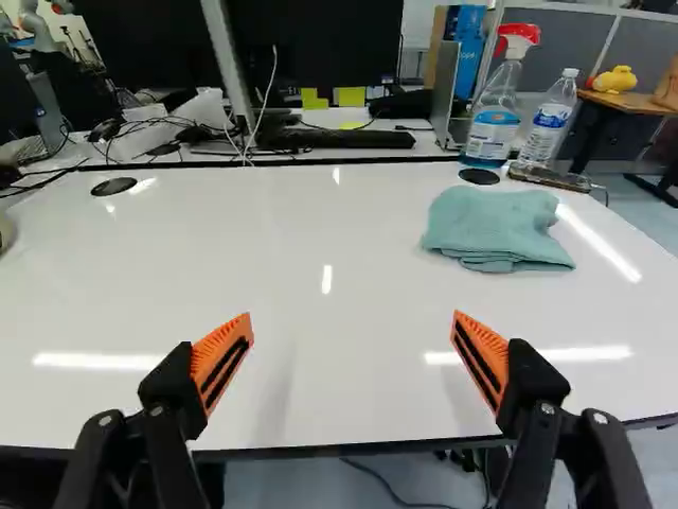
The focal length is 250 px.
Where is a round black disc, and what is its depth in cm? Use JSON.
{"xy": [113, 186], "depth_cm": 55.5}
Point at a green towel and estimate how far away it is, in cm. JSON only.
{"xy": [495, 232], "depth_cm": 35.5}
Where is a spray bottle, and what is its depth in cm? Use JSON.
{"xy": [495, 124], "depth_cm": 55.6}
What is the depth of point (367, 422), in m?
0.21
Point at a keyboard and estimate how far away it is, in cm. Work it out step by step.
Location: (292, 138)
Endpoints: (257, 138), (413, 138)
Size in pixels = 413 - 257 = 156 px
Actual size ≈ 43.1 cm
Depth = focal length · actual size / size in pixels = 250 · 43.1 / 156 = 69.1 cm
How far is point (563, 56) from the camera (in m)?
1.58
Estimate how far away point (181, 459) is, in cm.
8.8
